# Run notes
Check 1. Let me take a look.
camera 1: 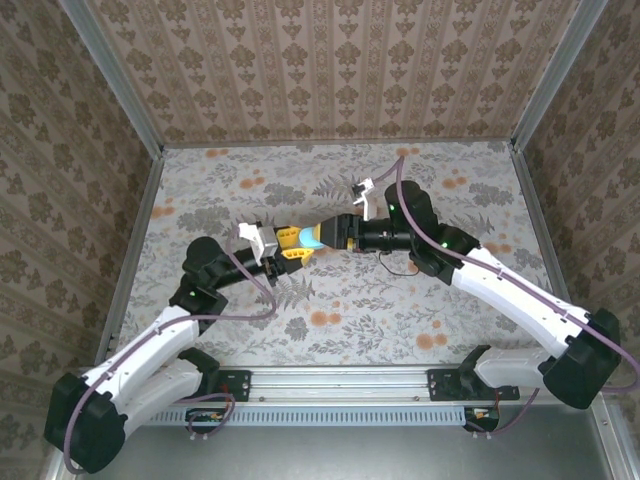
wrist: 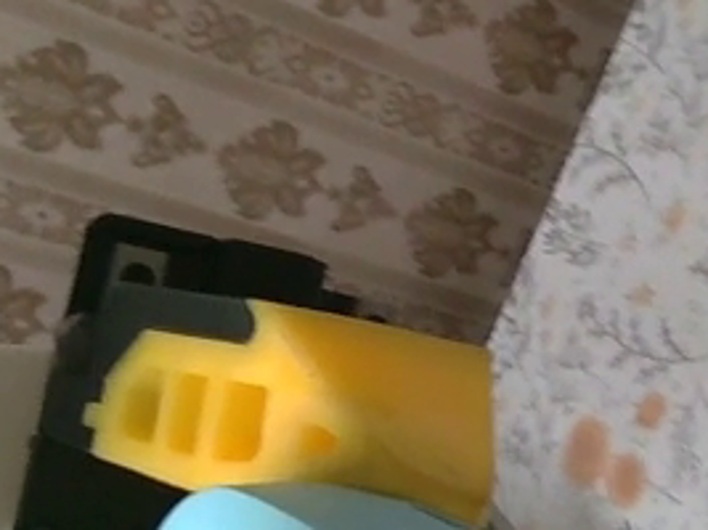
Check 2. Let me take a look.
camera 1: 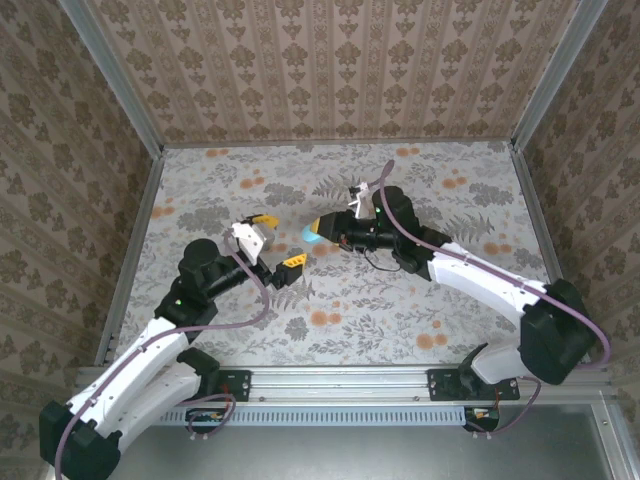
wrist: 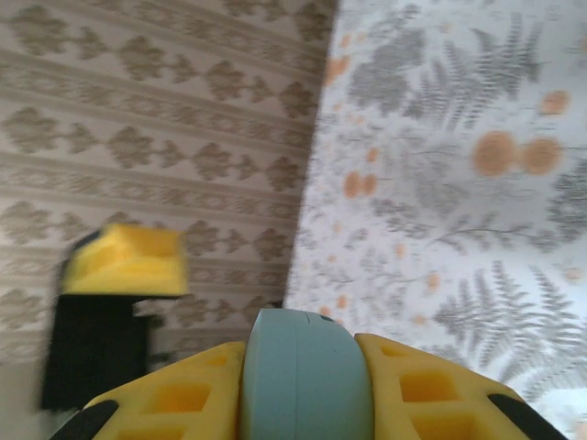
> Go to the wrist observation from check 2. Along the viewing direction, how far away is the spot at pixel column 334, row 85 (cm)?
Estimated at 58.4 cm.
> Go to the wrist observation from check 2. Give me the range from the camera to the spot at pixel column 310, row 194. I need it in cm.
Close to 61.9 cm.
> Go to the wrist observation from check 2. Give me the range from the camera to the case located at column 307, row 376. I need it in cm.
It's 6.9 cm away.
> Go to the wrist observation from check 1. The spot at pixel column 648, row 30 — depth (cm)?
Close to 61.9 cm.
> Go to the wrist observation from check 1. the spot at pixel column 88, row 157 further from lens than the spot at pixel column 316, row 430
Yep.
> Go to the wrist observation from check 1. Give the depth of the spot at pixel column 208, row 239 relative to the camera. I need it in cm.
About 19.3 cm.
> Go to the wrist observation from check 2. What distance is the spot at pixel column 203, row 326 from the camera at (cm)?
I'd estimate 69.5 cm.
